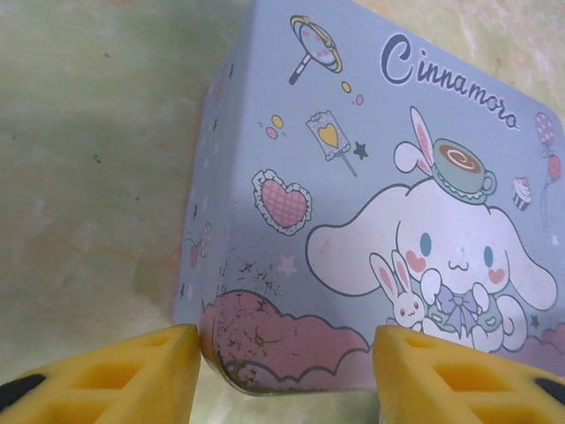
Query: to point at the pale blue cartoon tin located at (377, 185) how must the gripper move in left right and up down
Result: Right by 2.9cm and up by 2.5cm.
Query: How much does the wrist need to advance for the fingertips to be even with the pale blue cartoon tin?
Result: 3.5cm.
